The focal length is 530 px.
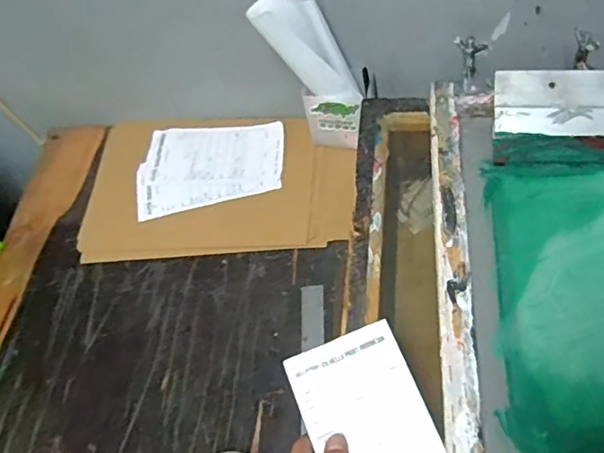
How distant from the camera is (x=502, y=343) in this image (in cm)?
47.3

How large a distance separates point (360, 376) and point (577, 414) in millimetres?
199

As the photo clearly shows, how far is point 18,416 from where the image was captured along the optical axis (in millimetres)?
733

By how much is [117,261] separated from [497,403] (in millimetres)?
593

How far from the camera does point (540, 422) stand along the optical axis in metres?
0.430

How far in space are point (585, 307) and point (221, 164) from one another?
1.891 ft

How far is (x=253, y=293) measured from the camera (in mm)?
750

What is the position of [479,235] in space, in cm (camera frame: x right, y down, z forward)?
(18.2, 0.9, 52.4)

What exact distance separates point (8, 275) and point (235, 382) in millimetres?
379

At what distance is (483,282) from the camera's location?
0.499 meters

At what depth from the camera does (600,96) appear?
0.531 m

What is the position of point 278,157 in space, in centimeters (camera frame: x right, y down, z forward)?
(-3.0, -10.4, 84.7)

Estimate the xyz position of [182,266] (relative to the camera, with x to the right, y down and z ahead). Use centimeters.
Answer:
(-16.3, 6.0, 80.6)

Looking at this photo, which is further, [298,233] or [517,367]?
[298,233]

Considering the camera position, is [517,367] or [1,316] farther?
[1,316]

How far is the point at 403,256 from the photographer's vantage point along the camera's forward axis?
688 mm

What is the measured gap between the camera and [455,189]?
522mm

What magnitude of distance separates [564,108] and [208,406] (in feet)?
1.782

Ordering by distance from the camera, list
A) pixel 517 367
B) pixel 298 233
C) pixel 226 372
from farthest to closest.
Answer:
1. pixel 298 233
2. pixel 226 372
3. pixel 517 367

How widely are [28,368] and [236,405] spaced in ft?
0.946

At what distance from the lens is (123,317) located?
0.773 meters

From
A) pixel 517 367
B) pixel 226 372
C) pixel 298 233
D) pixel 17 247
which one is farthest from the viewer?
pixel 17 247
